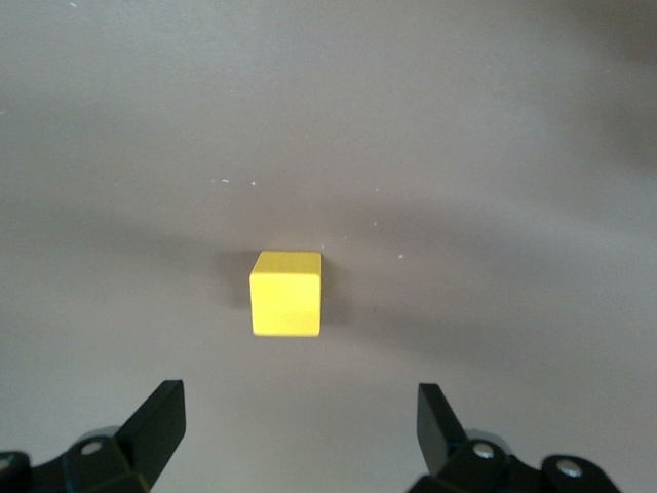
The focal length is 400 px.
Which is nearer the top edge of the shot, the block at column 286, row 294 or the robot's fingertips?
the block at column 286, row 294
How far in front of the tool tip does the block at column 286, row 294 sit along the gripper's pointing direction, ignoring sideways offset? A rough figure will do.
12 cm
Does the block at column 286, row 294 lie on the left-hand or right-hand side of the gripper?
left
